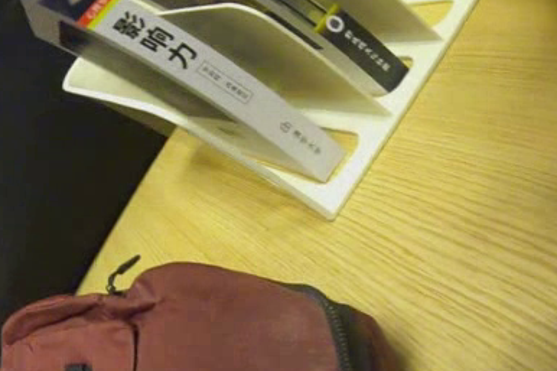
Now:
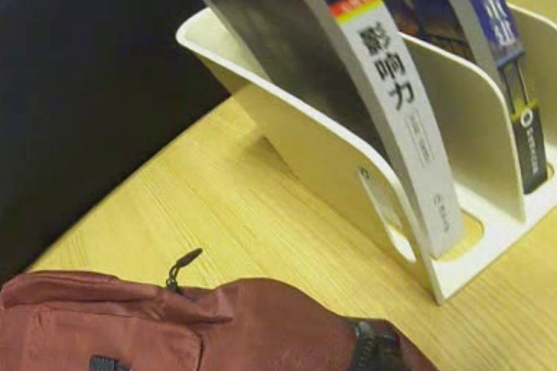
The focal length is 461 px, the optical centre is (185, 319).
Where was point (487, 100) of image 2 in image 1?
[262, 26]
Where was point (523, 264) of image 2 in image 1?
[402, 153]
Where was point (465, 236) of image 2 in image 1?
[342, 150]
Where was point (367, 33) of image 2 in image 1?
[120, 25]
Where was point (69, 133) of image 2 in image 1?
[43, 195]
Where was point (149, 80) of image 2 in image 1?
[92, 130]
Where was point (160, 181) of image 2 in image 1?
[136, 214]
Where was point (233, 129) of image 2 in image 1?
[182, 148]
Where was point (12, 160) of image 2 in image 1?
[4, 231]
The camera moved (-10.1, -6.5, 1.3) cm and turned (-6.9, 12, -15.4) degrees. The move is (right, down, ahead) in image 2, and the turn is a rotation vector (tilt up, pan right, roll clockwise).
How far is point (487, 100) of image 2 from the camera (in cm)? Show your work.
Same point in image 1: (262, 26)
Lens distortion: too large to triangulate
Estimated depth: about 17.2 cm
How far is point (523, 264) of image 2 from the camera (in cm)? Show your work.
Same point in image 1: (402, 153)
Lens distortion: too large to triangulate
Estimated depth: about 23.5 cm
